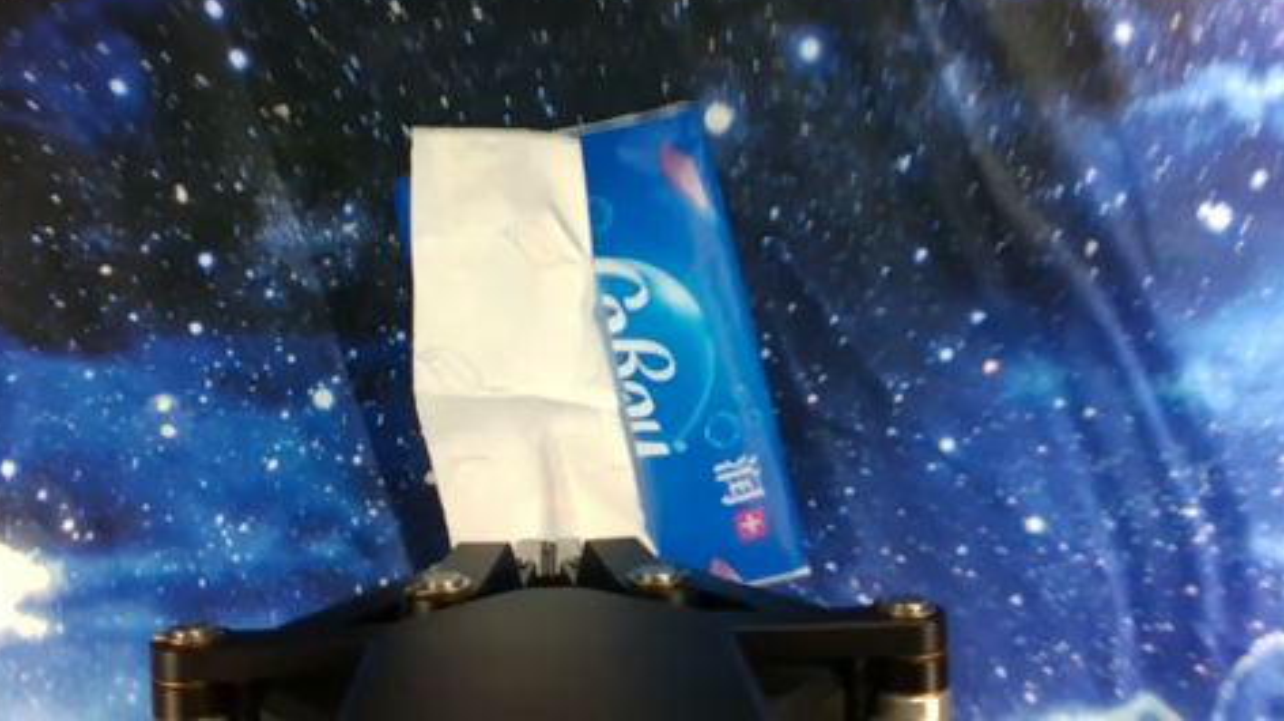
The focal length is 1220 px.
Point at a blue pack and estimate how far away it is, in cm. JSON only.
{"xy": [705, 444], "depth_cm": 35.2}
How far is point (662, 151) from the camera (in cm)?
35.7
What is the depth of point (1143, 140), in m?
0.404
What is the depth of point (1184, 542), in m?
0.395
